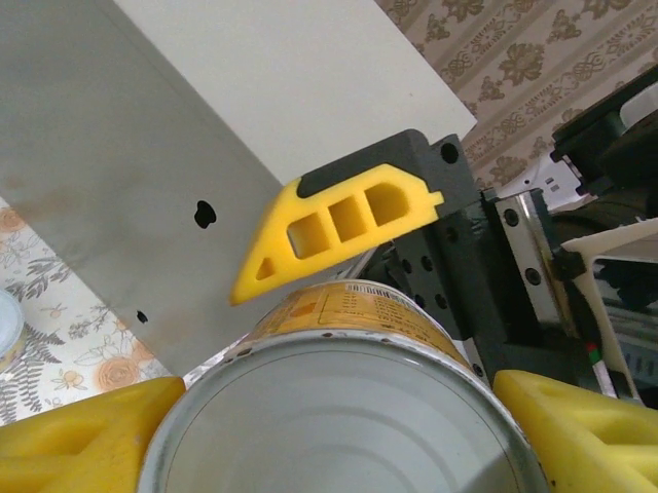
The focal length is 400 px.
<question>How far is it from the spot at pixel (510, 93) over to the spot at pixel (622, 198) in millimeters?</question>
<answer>Just about 603 mm.</answer>
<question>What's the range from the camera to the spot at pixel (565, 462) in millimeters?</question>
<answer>Close to 68 mm.</answer>
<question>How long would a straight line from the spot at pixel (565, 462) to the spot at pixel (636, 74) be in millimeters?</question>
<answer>726 mm</answer>
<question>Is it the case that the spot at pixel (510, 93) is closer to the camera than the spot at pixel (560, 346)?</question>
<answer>No</answer>
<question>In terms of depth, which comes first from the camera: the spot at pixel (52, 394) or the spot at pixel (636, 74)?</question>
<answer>The spot at pixel (52, 394).</answer>
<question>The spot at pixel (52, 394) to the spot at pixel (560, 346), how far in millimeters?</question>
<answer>Roughly 447 mm.</answer>
